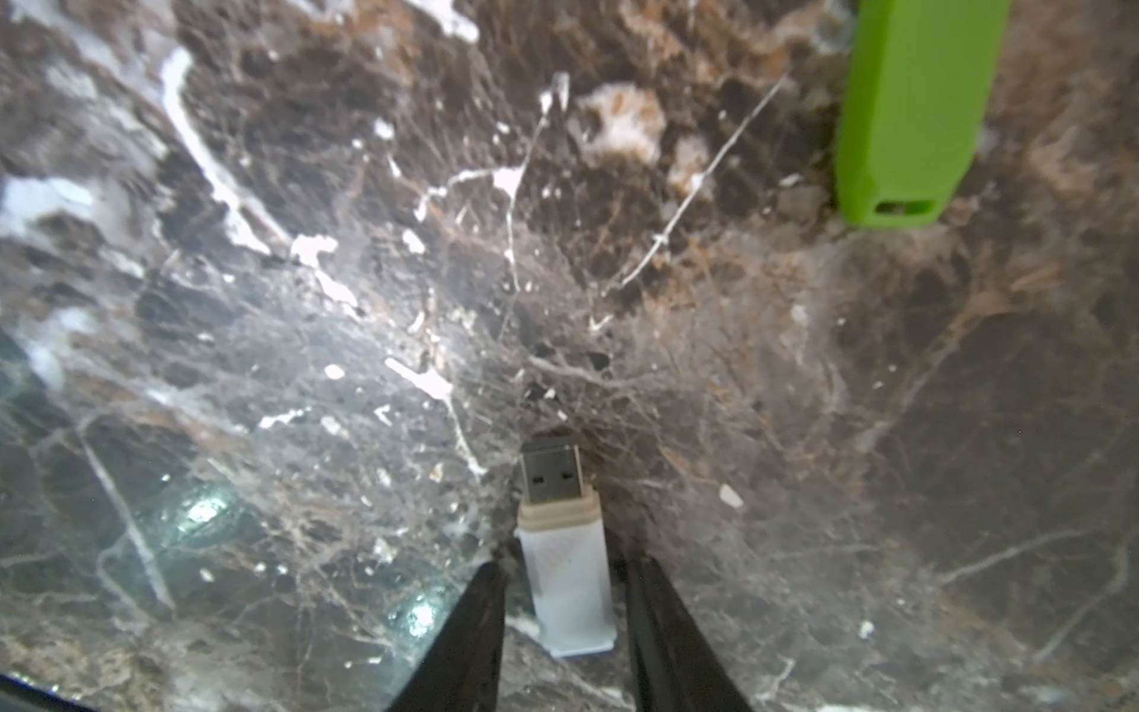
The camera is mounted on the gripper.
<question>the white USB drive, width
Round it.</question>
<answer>0.02 m</answer>
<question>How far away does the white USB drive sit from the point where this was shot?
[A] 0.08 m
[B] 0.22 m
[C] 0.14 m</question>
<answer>A</answer>
